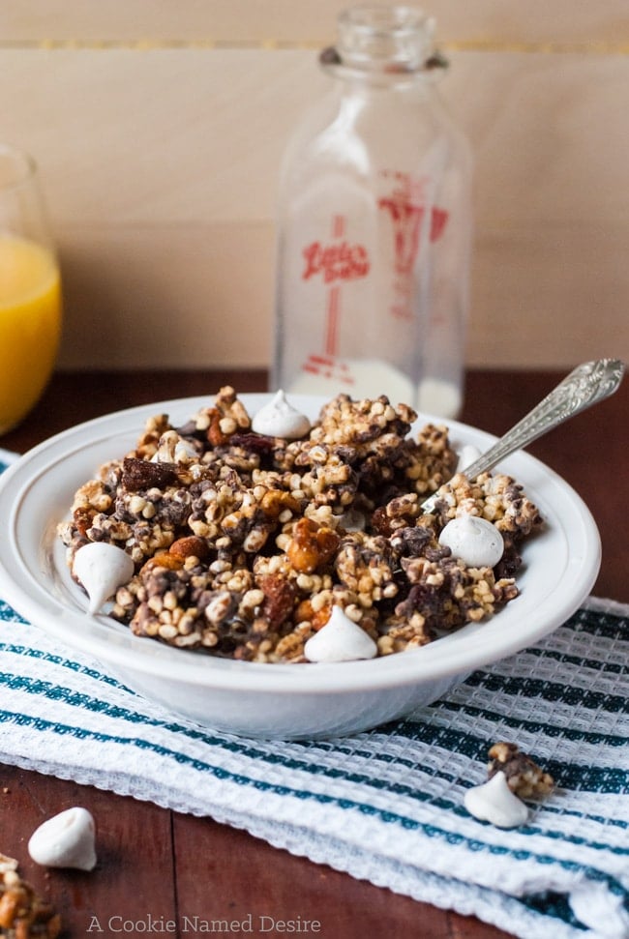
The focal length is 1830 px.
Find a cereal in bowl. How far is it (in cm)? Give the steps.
Position in the image: (295, 529)
Opposite edges: (59, 529), (535, 529)
Size in the image = 535 - 59 = 476 px
Real size ≈ 14.1 cm
Depth = focal length · real size / size in the image = 1830 · 14.1 / 476 = 54.2 cm
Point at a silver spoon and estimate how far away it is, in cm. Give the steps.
Position in the image: (550, 413)
Opposite edges: (422, 508), (619, 361)
Size in the image = √((619 - 422)² + (508 - 361)²) = 246 px
Real size ≈ 8.0 cm
Depth = focal length · real size / size in the image = 1830 · 8.0 / 246 = 59.5 cm
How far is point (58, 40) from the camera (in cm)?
74.1
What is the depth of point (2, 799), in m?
0.525
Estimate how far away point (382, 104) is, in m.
0.725
